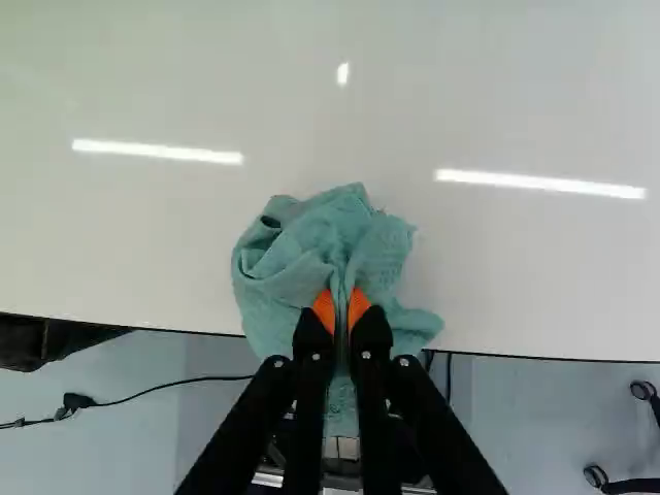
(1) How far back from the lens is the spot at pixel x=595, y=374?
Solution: I'd estimate 0.933m.
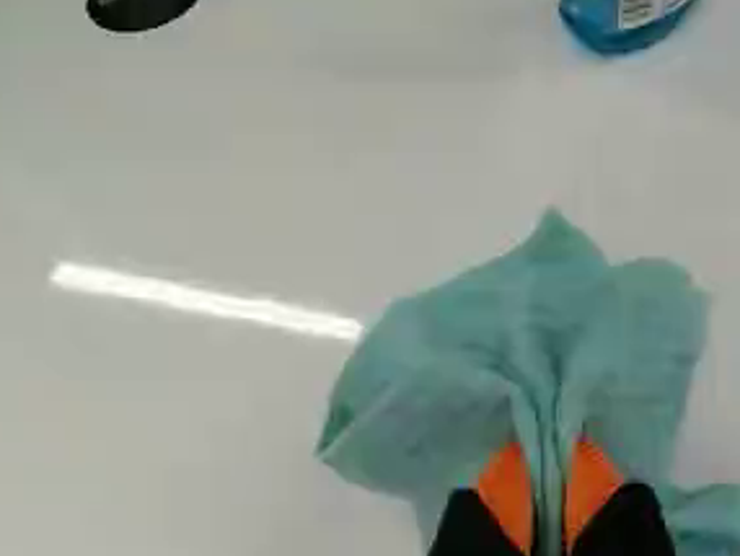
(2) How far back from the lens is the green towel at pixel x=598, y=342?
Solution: I'd estimate 0.167m.
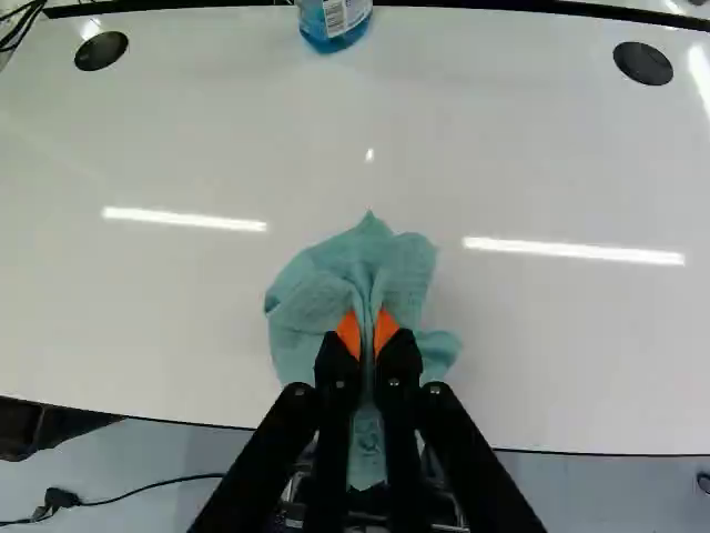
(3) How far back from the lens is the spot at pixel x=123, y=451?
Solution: I'd estimate 0.905m.
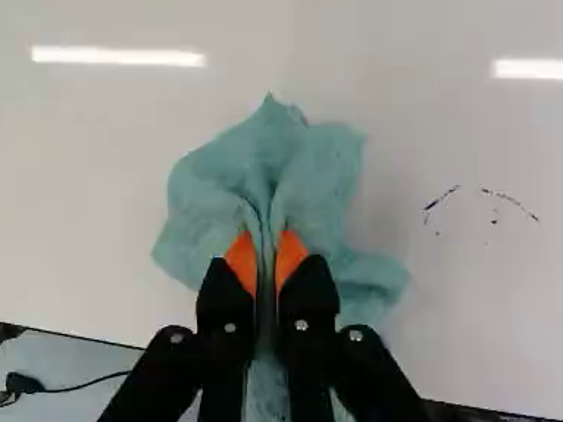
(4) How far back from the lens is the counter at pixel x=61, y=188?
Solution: I'd estimate 0.276m.
